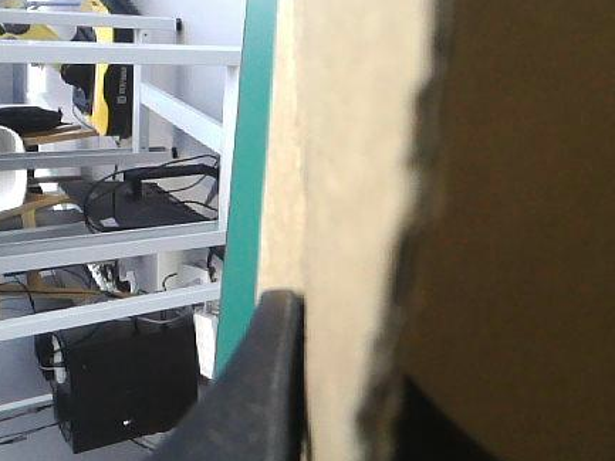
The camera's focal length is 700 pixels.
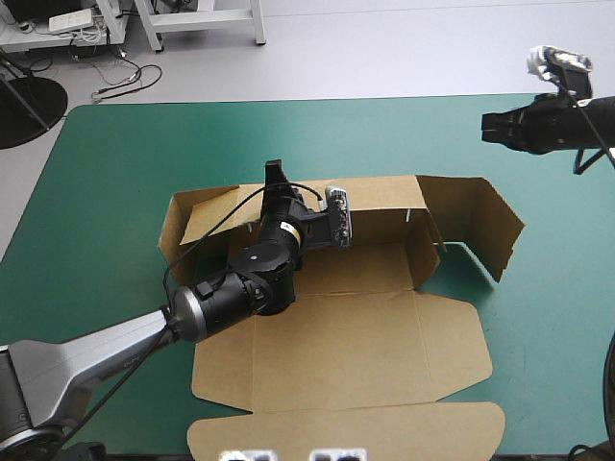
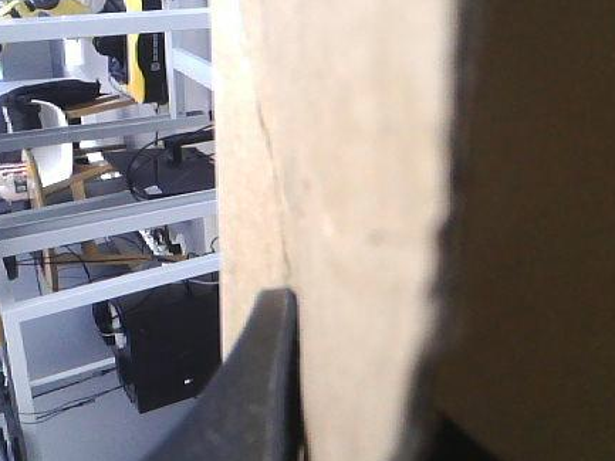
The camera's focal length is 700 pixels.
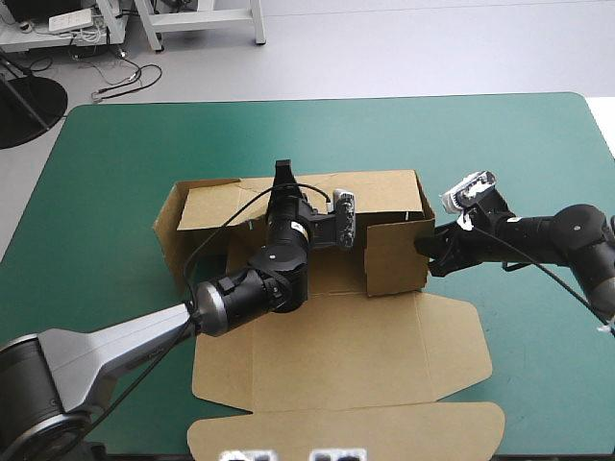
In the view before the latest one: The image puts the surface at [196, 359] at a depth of 2.5 meters.
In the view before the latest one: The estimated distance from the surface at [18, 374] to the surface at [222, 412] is 2.2 meters.
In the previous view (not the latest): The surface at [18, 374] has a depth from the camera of 2.1 meters.
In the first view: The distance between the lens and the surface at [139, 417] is 2.4 meters.
